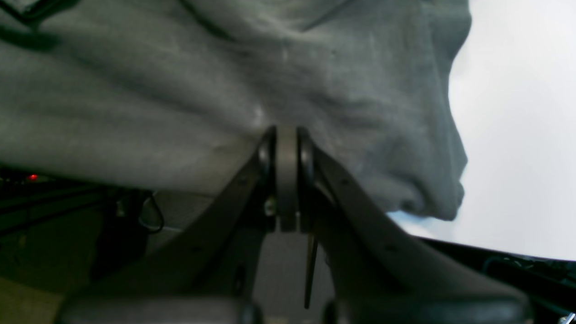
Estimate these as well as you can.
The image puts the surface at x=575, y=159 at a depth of 14.7 centimetres.
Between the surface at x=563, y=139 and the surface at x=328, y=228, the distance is 16.7 centimetres.
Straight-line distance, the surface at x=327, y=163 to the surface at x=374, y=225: 3.3 centimetres.
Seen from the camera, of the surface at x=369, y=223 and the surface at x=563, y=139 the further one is the surface at x=563, y=139.
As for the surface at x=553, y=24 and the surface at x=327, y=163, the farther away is the surface at x=553, y=24.
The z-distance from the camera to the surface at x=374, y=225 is 6.3 centimetres.
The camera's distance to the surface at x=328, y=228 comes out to 8.0 centimetres.
